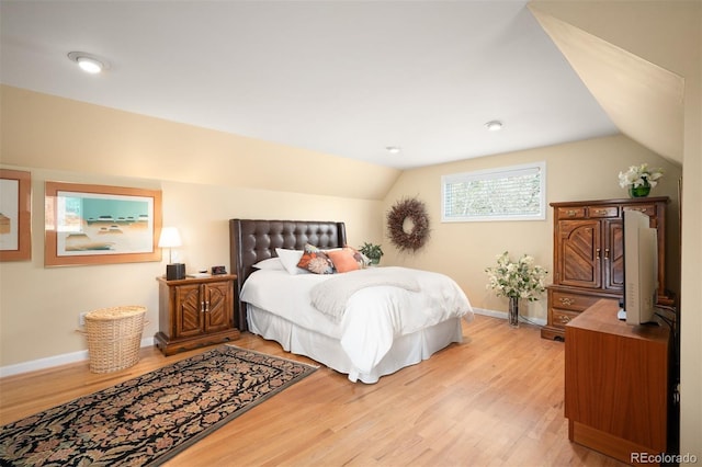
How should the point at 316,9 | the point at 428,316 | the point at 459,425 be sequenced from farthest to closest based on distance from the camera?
the point at 428,316 > the point at 459,425 > the point at 316,9

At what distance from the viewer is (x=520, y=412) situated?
7.30 feet

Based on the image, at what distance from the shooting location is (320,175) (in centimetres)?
489

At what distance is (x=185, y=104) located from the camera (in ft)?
9.14

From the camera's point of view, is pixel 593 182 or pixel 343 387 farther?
pixel 593 182

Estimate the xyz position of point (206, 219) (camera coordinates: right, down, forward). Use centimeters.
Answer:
(-181, -17, 401)

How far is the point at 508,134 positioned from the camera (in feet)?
12.1

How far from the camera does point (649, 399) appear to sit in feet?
5.43

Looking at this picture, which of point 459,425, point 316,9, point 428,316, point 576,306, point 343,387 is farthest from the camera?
point 576,306

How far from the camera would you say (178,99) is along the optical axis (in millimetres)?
2672

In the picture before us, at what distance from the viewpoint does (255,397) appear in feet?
7.88

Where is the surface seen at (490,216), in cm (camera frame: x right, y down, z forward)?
(209, -25, 479)

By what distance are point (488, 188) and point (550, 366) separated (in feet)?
8.77

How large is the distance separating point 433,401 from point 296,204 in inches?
135

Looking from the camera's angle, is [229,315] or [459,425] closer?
[459,425]

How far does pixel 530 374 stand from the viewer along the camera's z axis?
9.27 ft

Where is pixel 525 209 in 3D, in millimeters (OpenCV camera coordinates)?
(2432, -328, 4453)

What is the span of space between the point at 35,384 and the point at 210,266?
5.97 feet

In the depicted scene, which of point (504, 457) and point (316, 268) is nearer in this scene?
point (504, 457)

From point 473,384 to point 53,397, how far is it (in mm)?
3267

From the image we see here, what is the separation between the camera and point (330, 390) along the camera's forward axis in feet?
8.29

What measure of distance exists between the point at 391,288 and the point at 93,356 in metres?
2.70

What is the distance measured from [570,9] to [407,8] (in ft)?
2.53
